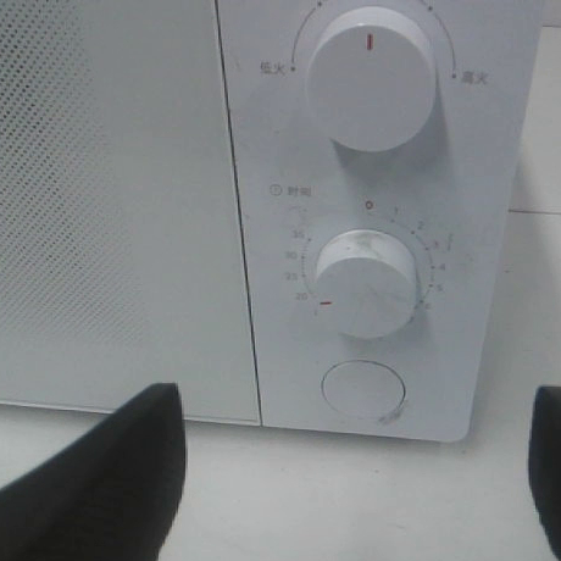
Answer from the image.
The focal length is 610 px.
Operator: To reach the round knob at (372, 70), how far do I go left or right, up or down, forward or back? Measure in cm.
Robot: 0.6 centimeters right, 6.4 centimeters up, 7.5 centimeters forward.
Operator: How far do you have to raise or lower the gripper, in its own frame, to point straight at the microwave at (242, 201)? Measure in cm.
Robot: 1.8 centimeters up.
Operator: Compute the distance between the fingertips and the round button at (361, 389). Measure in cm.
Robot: 14.3 centimeters.
